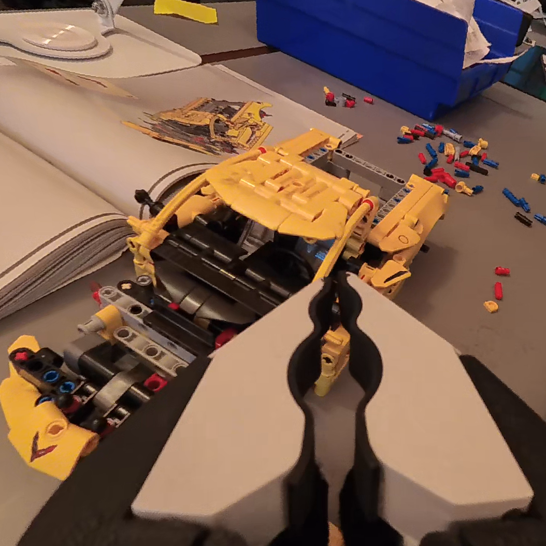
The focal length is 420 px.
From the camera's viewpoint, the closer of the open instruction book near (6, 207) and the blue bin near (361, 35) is the open instruction book.
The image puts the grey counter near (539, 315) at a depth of 256 millimeters.
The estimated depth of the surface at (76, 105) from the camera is 311 millimeters.
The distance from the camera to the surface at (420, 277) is 273 millimeters.
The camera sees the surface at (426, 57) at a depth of 447 millimeters.
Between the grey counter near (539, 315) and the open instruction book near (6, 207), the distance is 316 millimeters.
